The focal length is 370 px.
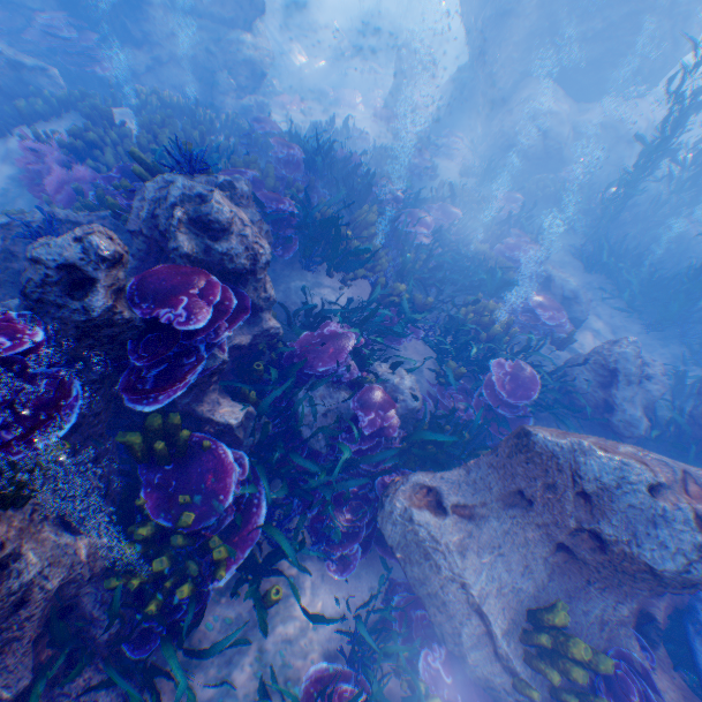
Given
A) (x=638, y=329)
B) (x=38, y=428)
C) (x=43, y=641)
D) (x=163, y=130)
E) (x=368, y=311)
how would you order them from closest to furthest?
(x=38, y=428)
(x=43, y=641)
(x=368, y=311)
(x=163, y=130)
(x=638, y=329)

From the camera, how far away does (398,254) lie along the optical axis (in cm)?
884

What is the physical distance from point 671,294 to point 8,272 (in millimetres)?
13731

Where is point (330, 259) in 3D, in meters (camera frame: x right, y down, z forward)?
(-0.40, -1.74, 7.01)

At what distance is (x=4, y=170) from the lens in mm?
8086

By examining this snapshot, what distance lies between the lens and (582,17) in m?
13.6

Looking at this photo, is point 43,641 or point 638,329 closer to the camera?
point 43,641

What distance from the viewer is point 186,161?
4.87 metres

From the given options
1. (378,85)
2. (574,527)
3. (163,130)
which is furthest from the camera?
(378,85)

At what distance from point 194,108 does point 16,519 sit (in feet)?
38.1

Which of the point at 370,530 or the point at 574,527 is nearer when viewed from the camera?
the point at 574,527

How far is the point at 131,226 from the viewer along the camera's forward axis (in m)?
4.53

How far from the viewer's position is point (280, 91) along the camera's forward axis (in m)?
17.8

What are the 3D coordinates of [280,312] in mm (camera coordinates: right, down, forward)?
(-1296, -702, 6735)

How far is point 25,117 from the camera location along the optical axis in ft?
27.9

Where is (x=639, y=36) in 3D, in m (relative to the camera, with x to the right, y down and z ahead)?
(10.25, -11.21, 13.19)

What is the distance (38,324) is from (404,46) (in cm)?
2181

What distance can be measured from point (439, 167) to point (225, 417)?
49.4ft

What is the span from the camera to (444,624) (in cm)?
450

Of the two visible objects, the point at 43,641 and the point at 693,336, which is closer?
the point at 43,641

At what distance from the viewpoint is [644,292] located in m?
10.3

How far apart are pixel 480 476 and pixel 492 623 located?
1.56 meters

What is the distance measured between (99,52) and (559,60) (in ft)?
53.7
